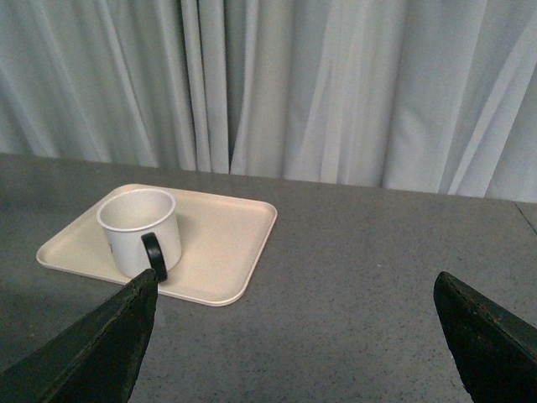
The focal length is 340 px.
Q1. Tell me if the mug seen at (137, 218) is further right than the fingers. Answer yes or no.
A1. No

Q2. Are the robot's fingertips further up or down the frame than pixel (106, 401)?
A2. Up.

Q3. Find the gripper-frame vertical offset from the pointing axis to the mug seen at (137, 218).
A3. Down: 0.178m.

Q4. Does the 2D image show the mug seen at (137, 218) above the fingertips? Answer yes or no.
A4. Yes.

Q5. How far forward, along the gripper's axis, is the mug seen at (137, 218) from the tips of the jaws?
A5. Approximately 0.314m.

